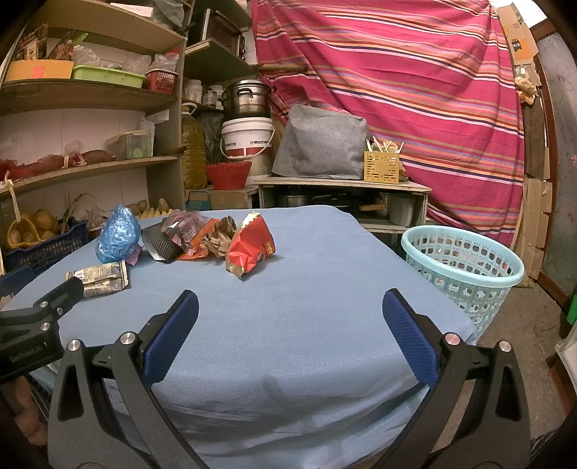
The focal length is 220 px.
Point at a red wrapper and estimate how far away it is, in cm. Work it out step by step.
Location: (253, 243)
Endpoints: (225, 259), (268, 228)
Apparent size = √((268 − 225)² + (259 − 228)²) = 53 px
Actual size ≈ 7.6 cm
Depth = focal length × actual size / apparent size = 220 × 7.6 / 53 = 31.5 cm
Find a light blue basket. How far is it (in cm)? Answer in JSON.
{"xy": [441, 253], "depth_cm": 41.0}
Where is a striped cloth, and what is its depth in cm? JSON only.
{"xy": [425, 70], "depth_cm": 86.9}
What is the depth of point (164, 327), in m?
0.073
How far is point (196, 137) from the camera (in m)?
1.064
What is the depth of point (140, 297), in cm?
23.3
